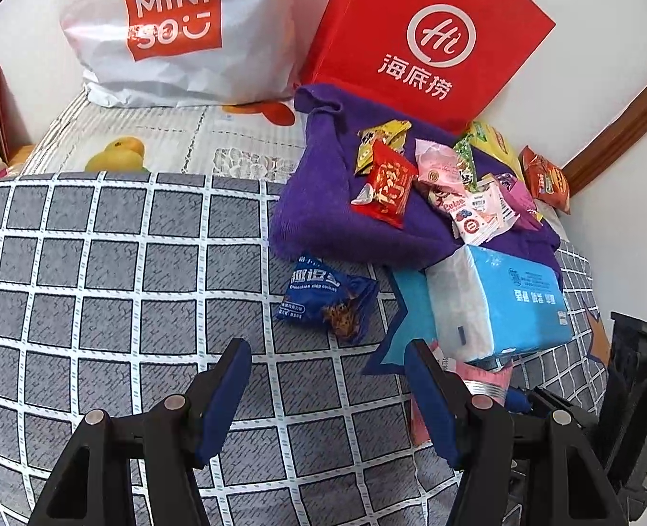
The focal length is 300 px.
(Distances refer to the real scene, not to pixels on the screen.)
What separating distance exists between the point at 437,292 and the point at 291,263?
122 mm

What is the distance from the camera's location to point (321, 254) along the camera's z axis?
0.206m

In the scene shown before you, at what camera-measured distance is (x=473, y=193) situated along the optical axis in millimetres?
280

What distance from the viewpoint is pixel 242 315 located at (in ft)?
0.571

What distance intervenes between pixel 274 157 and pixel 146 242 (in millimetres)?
141

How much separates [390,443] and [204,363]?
12.9cm

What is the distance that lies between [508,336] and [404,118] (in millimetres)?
281

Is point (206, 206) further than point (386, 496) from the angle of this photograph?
Yes

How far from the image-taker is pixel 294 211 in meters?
0.190

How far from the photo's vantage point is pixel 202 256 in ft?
0.592

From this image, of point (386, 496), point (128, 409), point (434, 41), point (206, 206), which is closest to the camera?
point (128, 409)

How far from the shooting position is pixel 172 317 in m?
0.157

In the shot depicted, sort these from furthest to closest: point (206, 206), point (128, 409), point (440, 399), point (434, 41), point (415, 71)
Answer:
point (415, 71) → point (434, 41) → point (206, 206) → point (128, 409) → point (440, 399)

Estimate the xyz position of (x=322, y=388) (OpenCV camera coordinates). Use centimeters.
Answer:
(-0.1, 7.8, 17.1)

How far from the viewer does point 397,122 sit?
9.58 inches

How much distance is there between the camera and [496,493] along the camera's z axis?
0.127ft

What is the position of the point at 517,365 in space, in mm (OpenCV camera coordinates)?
(198, 104, 240)

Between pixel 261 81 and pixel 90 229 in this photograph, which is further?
pixel 261 81

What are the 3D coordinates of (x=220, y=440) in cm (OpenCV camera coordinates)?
(-3.1, 5.2, 7.2)

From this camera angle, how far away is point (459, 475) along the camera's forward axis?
0.164 meters

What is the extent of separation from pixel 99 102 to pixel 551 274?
20.04 inches
